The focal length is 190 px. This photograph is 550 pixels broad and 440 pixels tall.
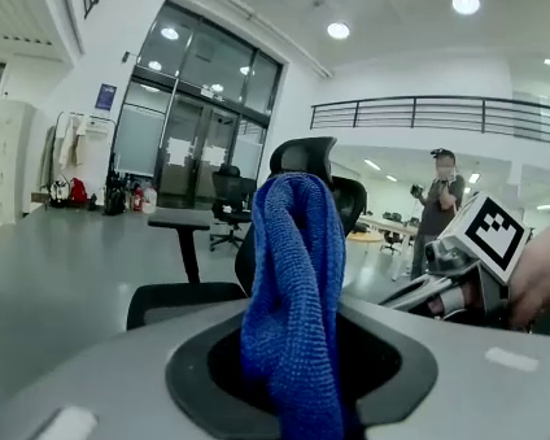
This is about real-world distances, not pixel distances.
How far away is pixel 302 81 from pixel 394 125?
9.434 ft

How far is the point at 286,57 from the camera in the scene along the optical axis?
4.120 metres

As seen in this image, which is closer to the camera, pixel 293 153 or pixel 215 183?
pixel 293 153

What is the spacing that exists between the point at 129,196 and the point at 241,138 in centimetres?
281.6

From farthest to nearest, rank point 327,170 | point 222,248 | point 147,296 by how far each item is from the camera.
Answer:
point 222,248 > point 147,296 > point 327,170

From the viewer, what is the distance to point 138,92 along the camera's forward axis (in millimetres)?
2907

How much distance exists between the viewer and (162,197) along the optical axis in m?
3.833

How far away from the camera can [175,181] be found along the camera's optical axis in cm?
388.2

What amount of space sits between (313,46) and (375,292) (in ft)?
19.312

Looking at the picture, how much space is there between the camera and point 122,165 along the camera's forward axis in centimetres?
315.5

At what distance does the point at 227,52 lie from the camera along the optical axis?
359.0cm

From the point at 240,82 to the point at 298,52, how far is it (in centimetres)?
177.1

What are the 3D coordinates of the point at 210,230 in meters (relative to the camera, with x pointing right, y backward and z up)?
(-1.059, -3.197, -0.178)

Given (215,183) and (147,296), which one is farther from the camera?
(215,183)

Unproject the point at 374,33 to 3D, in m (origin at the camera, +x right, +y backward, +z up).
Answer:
(2.219, -3.021, 4.342)

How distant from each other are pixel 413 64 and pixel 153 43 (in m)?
5.583

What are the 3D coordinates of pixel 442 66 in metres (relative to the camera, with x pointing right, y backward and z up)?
(3.514, -2.523, 3.222)

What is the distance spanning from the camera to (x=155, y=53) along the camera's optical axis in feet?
9.013

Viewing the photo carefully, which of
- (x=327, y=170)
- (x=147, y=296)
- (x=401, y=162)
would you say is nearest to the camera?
(x=327, y=170)

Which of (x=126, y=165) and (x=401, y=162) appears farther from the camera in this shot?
(x=401, y=162)

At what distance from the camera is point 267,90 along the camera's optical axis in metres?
4.530

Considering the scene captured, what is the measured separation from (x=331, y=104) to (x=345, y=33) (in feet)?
6.200

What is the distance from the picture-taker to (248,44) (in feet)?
12.328
